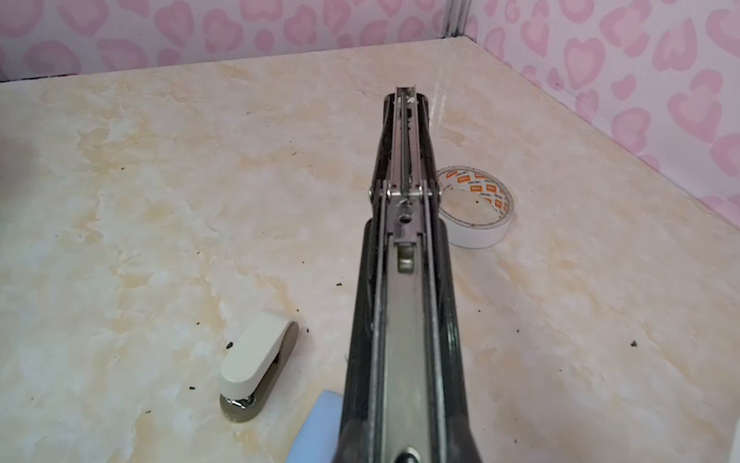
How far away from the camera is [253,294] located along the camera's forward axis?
35.2 centimetres

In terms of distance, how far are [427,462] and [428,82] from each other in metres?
0.613

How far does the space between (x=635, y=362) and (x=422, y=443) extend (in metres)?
0.331

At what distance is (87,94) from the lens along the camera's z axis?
20.42 inches

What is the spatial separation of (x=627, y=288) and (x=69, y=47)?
740 mm

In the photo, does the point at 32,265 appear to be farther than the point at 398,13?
No

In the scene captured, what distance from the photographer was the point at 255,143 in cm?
48.8

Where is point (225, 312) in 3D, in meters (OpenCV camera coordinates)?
(-0.107, 0.056, 0.339)

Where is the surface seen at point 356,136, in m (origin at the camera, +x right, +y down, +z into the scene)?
(-0.014, -0.108, 0.515)

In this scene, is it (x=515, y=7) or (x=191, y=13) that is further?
(x=515, y=7)

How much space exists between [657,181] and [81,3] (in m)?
0.776

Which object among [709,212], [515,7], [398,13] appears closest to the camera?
[709,212]

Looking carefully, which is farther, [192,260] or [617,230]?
[617,230]

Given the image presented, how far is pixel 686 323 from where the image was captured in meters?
0.369

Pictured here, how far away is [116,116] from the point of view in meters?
0.496

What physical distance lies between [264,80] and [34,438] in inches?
17.29

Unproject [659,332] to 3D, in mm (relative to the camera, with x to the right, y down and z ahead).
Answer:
(250, 81, 359)

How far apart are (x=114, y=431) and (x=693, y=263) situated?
510mm

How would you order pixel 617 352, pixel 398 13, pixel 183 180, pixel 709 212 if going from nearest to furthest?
1. pixel 617 352
2. pixel 183 180
3. pixel 709 212
4. pixel 398 13

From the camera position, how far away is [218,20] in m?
0.658

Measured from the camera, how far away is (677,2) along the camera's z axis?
0.486 m

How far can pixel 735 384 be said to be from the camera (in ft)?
1.084

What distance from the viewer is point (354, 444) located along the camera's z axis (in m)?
0.074
